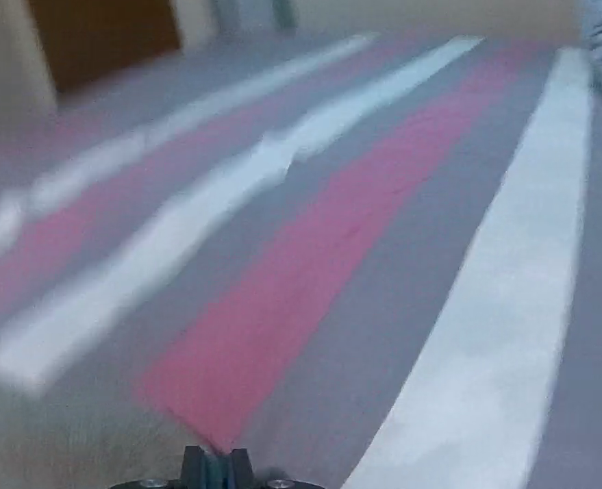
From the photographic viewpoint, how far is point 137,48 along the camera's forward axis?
1.74 m

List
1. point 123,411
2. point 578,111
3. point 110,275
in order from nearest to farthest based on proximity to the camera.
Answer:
point 123,411
point 110,275
point 578,111

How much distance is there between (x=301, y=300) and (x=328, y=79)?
0.49 m

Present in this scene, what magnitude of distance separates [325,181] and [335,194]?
0.073ft

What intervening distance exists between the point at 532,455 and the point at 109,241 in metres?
0.27

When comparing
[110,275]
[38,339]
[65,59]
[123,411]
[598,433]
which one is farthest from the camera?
[65,59]

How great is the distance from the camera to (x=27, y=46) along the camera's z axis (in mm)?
1908

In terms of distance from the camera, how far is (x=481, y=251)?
9.33 inches

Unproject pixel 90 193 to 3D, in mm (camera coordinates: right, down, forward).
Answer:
(-176, -48, 406)

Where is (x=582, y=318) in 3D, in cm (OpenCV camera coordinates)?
(11.8, 2.4, 18.8)

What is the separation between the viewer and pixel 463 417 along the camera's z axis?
15.4 centimetres

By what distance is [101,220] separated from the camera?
35.1cm

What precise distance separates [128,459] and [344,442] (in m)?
0.07

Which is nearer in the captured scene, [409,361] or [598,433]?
[598,433]

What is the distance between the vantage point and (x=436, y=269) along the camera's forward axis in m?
0.23

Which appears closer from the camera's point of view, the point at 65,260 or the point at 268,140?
the point at 65,260

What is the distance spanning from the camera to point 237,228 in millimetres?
292

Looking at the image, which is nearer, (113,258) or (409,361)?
(409,361)

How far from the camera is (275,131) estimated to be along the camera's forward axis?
46.0cm

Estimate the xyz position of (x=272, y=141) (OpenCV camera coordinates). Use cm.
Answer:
(-2.2, -8.9, 43.0)

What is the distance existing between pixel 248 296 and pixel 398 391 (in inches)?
3.50

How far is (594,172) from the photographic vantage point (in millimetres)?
306

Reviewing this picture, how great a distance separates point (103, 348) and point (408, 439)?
139mm
